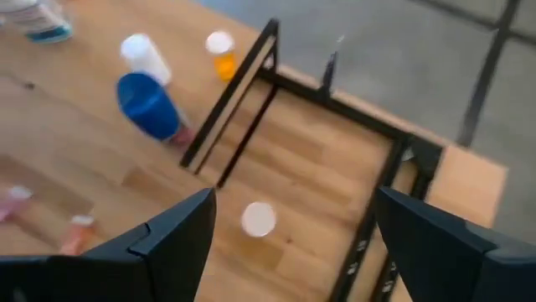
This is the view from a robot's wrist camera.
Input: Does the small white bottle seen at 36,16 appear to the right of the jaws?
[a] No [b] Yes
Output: a
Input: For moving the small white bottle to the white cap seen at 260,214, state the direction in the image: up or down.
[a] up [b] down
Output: b
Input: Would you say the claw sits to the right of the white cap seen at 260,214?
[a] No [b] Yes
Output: b
